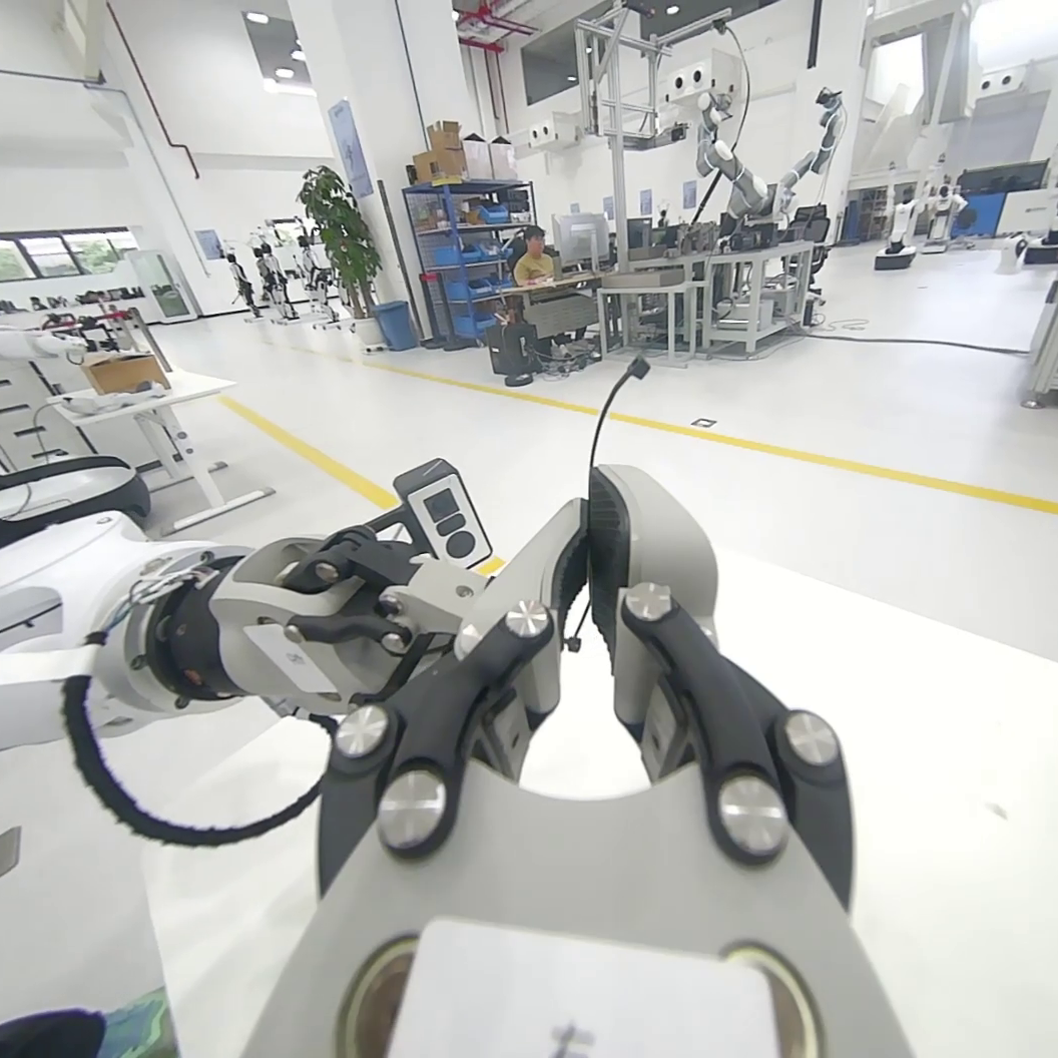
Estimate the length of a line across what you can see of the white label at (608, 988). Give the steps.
True span ≈ 3.6 cm
Edges: (407, 988), (768, 988)
Span in the image = 768 − 407 = 361 px
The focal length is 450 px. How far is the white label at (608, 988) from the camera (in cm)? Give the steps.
Depth = focal length × true span ÷ span in the image = 450 × 3.6 ÷ 361 = 4.5 cm
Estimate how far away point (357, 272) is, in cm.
485.9
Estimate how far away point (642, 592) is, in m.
0.089
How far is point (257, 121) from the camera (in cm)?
557.5
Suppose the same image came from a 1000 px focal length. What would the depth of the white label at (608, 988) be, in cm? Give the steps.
Depth = focal length × true span ÷ span in the image = 1000 × 3.6 ÷ 361 = 10.0 cm
